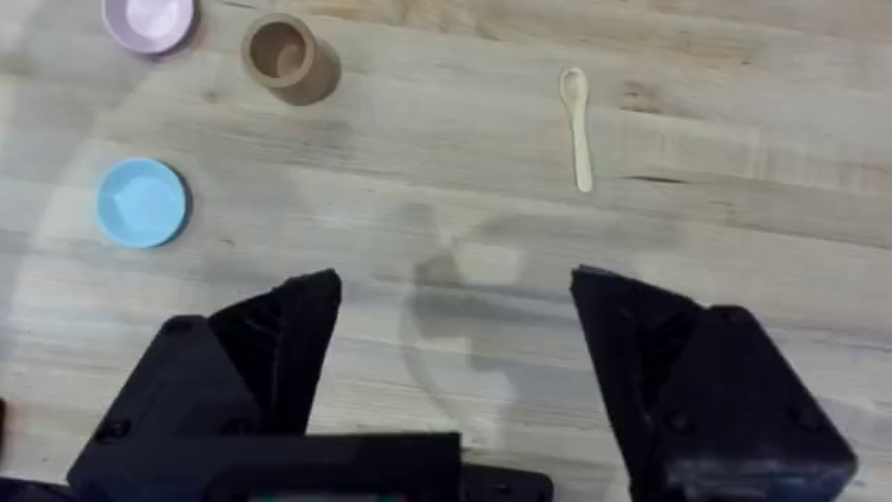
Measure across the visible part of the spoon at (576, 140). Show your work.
Physical size ≈ 11.0 cm
Edges: (573, 67), (578, 190)
Size in the image = √((578 - 573)² + (190 - 67)²) = 123 px
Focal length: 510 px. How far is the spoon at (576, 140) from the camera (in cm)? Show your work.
Depth = focal length × physical size / size in the image = 510 × 11.0 / 123 = 45.6 cm
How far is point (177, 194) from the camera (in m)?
0.447
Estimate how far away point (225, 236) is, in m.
0.457
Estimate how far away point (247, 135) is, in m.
0.455
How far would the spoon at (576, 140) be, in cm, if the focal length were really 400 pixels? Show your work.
Depth = focal length × physical size / size in the image = 400 × 11.0 / 123 = 35.8 cm
